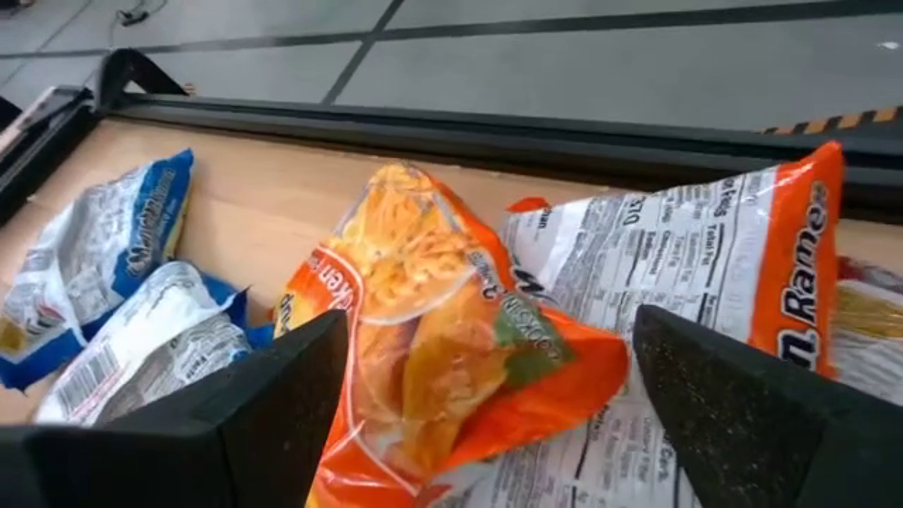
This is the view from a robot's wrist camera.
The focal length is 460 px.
Approach-axis distance from fingertips to the blue-white noodle packet at x=171, y=337, please. (in centimeters) Number only.
8.6

I'd like to know the vertical offset, gripper frame, from my fingers' line to the blue-white noodle packet at x=171, y=337. (in centimeters) Number only. Positive means down.
5.3

How far must the arm move sideways so the gripper is aligned with the blue-white noodle packet at x=171, y=337? (in centimeters) Number only. Count left as positive.
13.9

